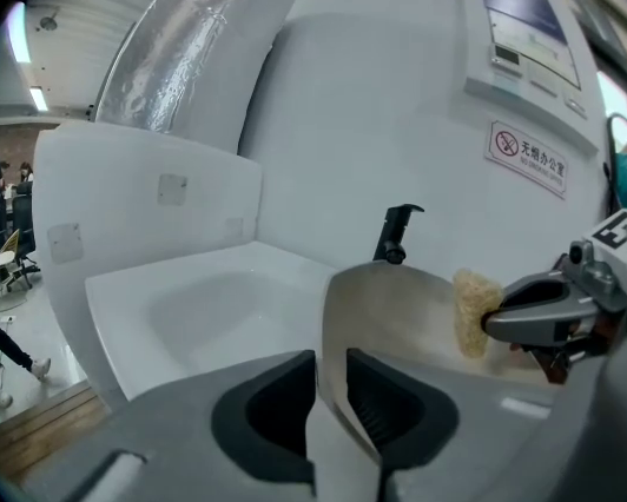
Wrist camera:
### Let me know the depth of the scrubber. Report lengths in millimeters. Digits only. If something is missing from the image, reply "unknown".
115

